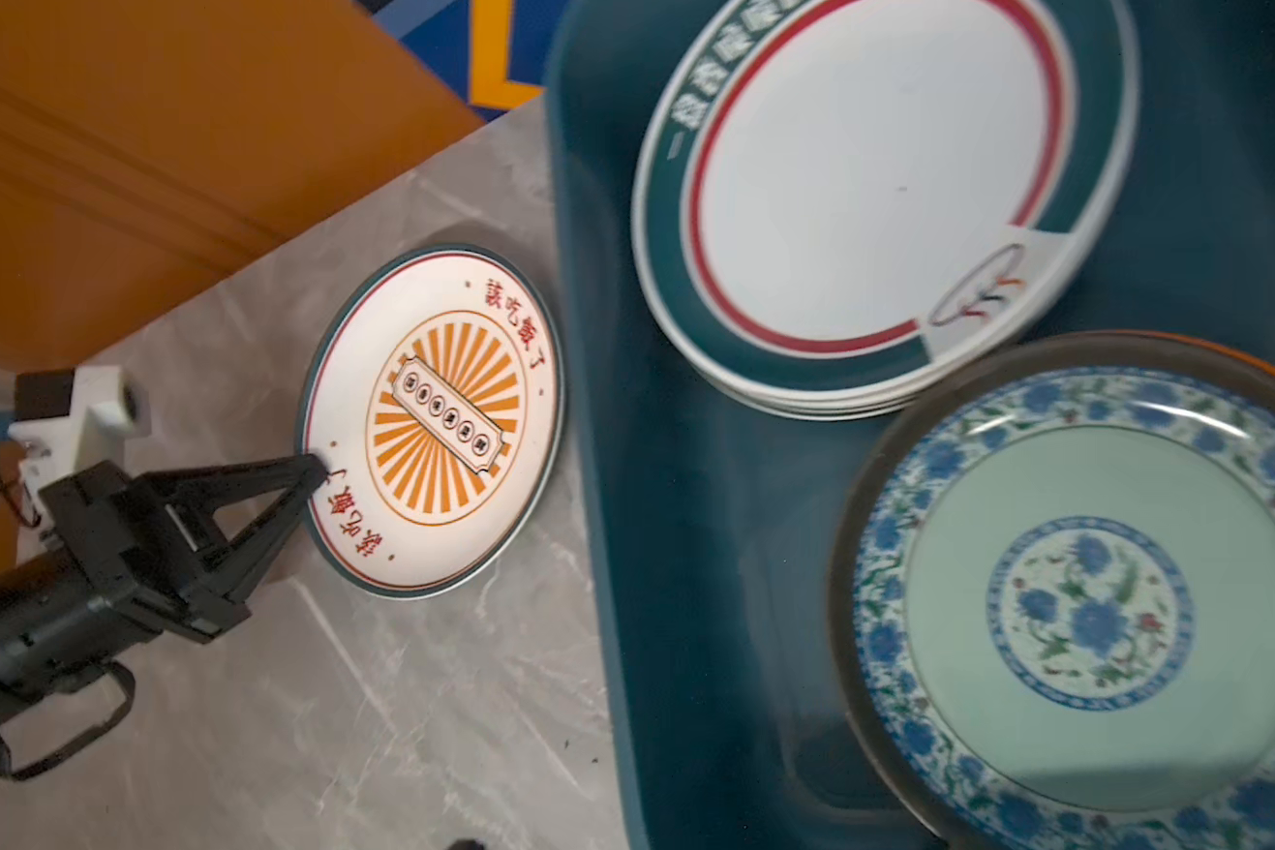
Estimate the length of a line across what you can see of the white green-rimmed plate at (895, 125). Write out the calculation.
Actual size ≈ 18.5 cm
Opposite edges: (636, 175), (1122, 175)
Apparent size = 1122 - 636 = 486 px
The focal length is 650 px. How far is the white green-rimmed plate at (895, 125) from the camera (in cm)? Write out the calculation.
Distance from the camera = focal length · actual size / apparent size = 650 · 18.5 / 486 = 24.7 cm
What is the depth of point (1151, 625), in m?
0.190
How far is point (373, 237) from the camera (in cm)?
41.9
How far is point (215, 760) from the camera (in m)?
0.421
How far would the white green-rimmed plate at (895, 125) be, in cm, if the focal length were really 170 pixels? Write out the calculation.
Distance from the camera = focal length · actual size / apparent size = 170 · 18.5 / 486 = 6.5 cm
